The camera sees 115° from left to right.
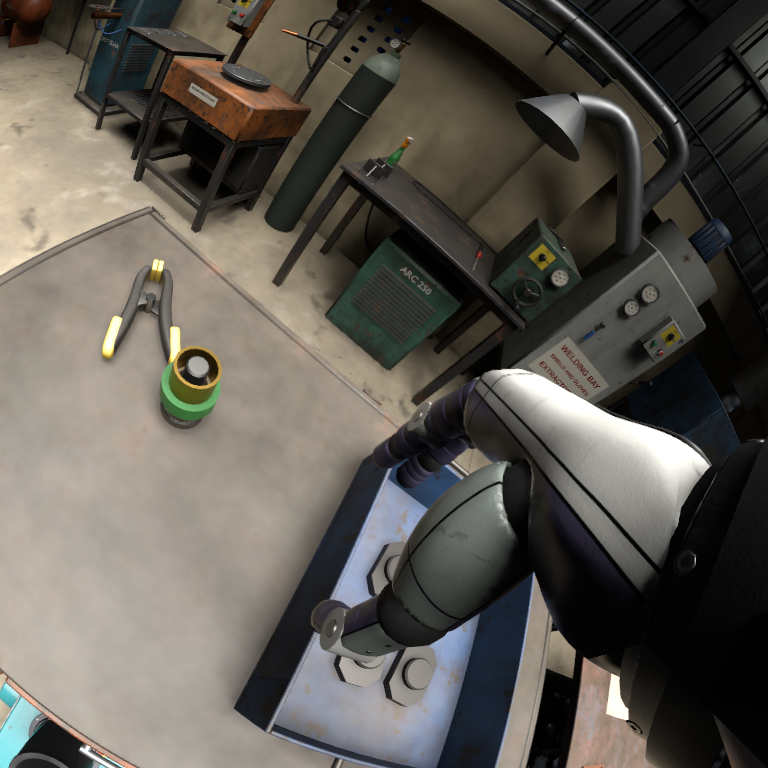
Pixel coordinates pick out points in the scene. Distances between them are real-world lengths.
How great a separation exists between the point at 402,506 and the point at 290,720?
30.1 cm

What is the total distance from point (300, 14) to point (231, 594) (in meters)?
2.968

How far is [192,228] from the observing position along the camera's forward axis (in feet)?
6.087

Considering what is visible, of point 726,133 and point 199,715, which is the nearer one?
point 199,715

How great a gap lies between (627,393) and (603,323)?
3.883ft

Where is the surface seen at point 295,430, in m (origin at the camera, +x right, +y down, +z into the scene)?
(-0.108, 0.057, 0.457)

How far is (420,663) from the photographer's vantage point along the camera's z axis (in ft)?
1.133

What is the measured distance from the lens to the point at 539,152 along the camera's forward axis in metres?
1.743

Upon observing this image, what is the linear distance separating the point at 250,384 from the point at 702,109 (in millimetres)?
2773

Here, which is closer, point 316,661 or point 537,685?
point 316,661

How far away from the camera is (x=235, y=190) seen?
1.995m

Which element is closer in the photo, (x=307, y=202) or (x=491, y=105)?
(x=491, y=105)

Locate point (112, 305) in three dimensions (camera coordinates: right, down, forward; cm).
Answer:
(-33.0, -9.5, 37.7)

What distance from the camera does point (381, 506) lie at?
0.467 meters

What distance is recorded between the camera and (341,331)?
2.177 metres

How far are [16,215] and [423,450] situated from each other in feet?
7.472

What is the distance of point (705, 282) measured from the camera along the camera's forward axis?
4.494ft

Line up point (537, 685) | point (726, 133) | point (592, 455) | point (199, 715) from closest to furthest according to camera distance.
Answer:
point (592, 455), point (199, 715), point (537, 685), point (726, 133)

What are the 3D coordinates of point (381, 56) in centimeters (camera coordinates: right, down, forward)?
(-1.3, -175.9, 153.0)

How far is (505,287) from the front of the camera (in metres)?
1.663

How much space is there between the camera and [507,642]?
38.0cm

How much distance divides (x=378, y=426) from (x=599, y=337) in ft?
5.418

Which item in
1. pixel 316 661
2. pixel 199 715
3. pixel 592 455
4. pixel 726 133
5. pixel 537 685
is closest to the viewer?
pixel 592 455
